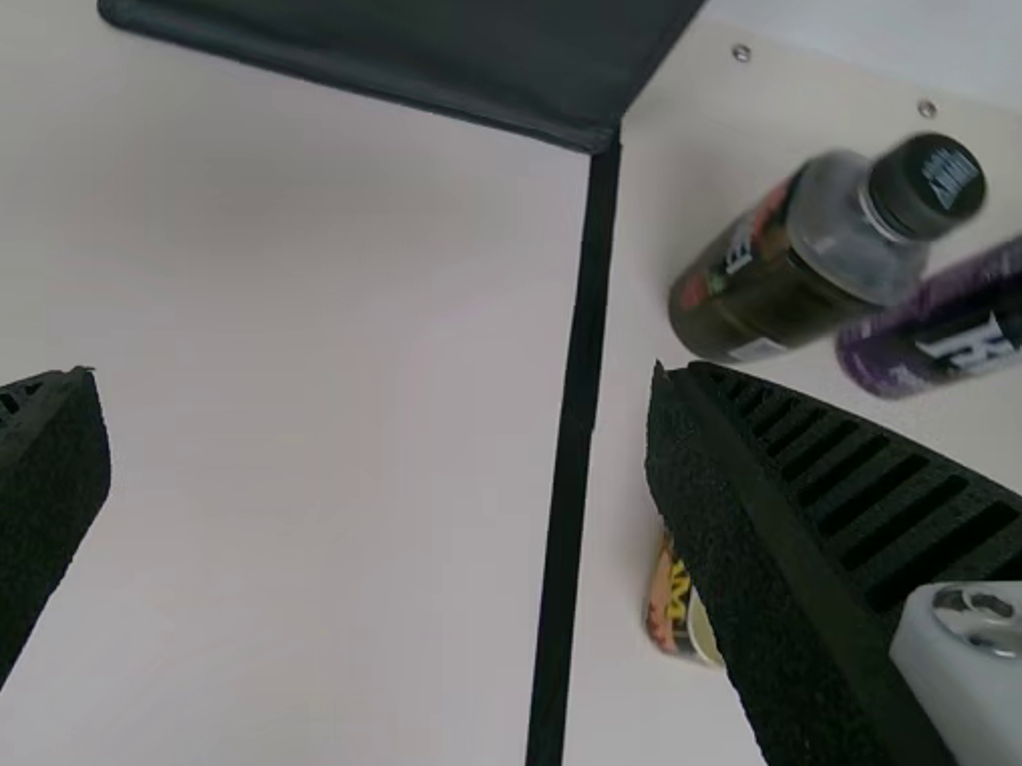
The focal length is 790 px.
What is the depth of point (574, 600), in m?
0.389
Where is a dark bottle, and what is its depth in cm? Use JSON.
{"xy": [803, 248], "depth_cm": 33.5}
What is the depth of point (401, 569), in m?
0.377
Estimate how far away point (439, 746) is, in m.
0.357
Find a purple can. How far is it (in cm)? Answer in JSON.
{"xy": [974, 308], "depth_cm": 37.6}
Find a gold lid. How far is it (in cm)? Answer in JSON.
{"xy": [674, 604], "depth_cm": 37.3}
